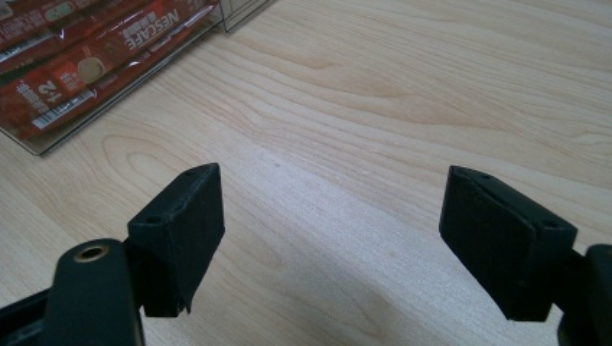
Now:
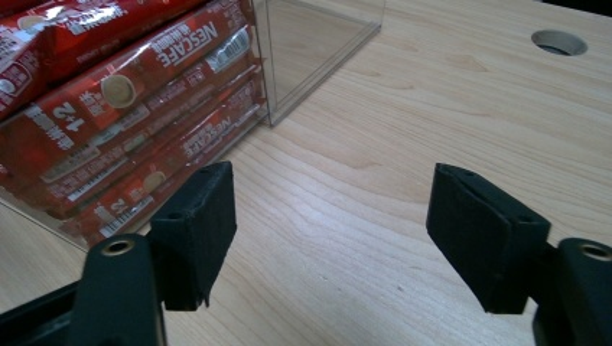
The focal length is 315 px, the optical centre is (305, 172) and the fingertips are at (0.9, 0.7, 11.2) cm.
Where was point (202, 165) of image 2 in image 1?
[150, 68]
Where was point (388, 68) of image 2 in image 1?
out of view
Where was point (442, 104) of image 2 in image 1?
[407, 12]
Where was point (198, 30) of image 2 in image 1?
out of view
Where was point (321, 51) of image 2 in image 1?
out of view
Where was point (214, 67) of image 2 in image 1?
out of view
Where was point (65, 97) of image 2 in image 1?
out of view
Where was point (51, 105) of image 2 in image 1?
out of view
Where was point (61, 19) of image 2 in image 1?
out of view
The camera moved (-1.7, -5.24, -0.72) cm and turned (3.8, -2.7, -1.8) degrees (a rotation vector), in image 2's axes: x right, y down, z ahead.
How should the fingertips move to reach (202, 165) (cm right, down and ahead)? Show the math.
Match in image 1: (150, 68)
Lens distortion: small
Without the rotation = (150, 68) rotated by (-3.8, 2.7, 1.8) degrees = (174, 88)
Disparity in y = 88 - 165 = -77 px
Pixels from centre = 88 - 172 = -84 px
Depth = (focal length * move down - pixels from centre * move ahead) / disparity = (315 * (-5.24) - (-84) * (-0.72)) / (-77) = (-1650.6 - 60.48) / (-77) = -1711.08 / (-77) = 22.2 cm
Right of the camera = (x - centre x) * depth / focal length = (202 - 305) * 22.2 / 315 = -7.3 cm
Down from the camera = (y - centre y) * depth / focal length = (165 - 172) * 22.2 / 315 = -0.5 cm
From the fingertips = (right, down, depth) - fingertips = (-7.3, -0.5, 22.2) - (0.9, 0.7, 11.2) = (-8.2, -1.2, 11.0) cm
Between the fingers? no
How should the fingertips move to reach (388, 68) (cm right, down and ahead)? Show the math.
Match in image 1: out of view, so can't triangulate
Depth by eye: about 29.4 cm
Right of the camera = (x - centre x) * depth / focal length = (388 - 305) * 29.4 / 315 = 7.7 cm
Down from the camera = (y - centre y) * depth / focal length = (68 - 172) * 29.4 / 315 = -9.7 cm
From the fingertips = (right, down, depth) - fingertips = (7.7, -9.7, 29.4) - (0.9, 0.7, 11.2) = (6.8, -10.4, 18.2) cm
Between the fingers? no
